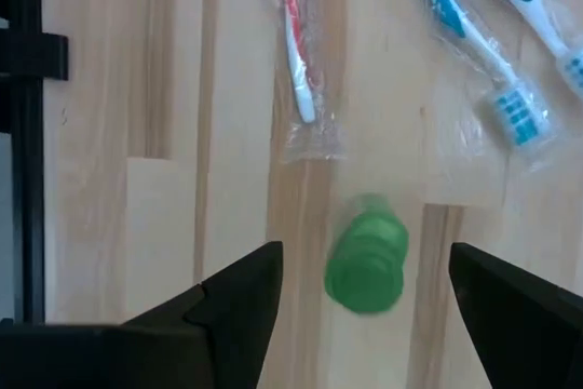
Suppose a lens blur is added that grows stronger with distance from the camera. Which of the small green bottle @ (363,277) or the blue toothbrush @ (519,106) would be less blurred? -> the small green bottle
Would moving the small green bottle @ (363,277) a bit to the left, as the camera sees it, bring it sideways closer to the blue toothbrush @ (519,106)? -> no
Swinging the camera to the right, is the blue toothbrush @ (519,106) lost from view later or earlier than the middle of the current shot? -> later
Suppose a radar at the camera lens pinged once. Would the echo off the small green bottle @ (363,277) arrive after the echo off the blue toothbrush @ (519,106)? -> no
